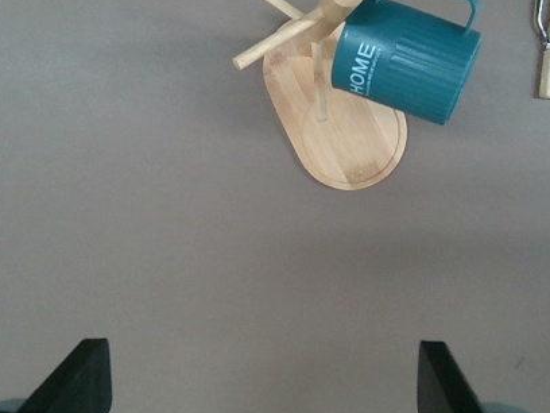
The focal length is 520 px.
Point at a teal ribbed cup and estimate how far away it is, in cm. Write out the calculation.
Location: (402, 57)
Edge pixels: (348, 18), (474, 63)
Span in pixels = √((474 − 348)² + (63 − 18)²) = 134 px
True span ≈ 9.6 cm
Depth = focal length × true span ÷ span in pixels = 520 × 9.6 ÷ 134 = 37.3 cm
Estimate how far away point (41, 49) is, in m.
0.599
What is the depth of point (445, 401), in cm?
12.0
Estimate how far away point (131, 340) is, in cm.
64.7
